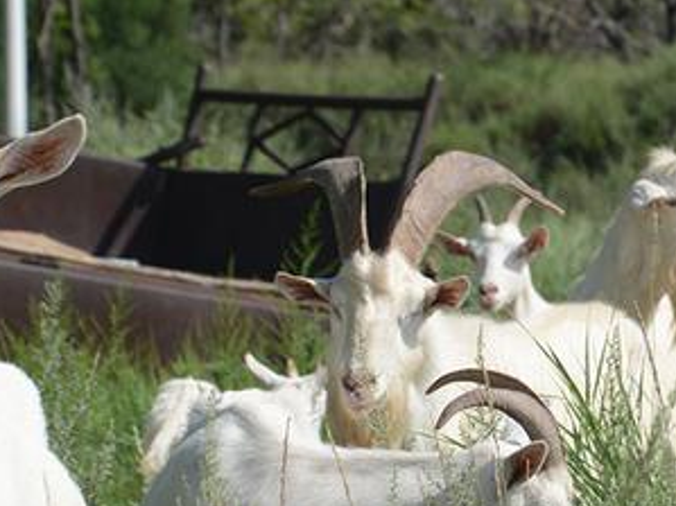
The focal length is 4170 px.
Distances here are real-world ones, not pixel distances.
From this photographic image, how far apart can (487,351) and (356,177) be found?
987 mm

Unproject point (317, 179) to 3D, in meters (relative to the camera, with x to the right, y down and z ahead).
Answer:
(-0.06, -0.23, 13.14)

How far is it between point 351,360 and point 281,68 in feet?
133

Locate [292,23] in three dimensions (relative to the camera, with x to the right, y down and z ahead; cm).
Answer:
(-68, -345, 6283)

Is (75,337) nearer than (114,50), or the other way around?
(75,337)

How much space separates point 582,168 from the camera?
39.0 meters

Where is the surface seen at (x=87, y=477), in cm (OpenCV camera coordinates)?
(-71, 63, 1175)

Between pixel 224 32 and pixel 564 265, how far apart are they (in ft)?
107

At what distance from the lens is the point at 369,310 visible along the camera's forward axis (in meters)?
12.4

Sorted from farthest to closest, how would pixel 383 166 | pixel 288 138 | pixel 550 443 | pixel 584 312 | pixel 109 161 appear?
pixel 288 138
pixel 383 166
pixel 109 161
pixel 584 312
pixel 550 443

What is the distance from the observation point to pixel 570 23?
169 feet

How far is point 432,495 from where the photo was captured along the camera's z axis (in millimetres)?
9633

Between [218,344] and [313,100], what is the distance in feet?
16.9

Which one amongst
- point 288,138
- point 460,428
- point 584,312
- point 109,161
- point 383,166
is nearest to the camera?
point 460,428

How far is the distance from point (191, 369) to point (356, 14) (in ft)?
147

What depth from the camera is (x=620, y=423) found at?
35.3 feet

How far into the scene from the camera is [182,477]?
33.9 ft

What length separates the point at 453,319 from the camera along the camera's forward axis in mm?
13837

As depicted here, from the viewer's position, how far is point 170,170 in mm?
23355

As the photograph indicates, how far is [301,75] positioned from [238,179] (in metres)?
28.4

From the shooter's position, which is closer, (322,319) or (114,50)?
(322,319)

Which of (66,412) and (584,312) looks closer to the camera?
(66,412)

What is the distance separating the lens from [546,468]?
9.96m
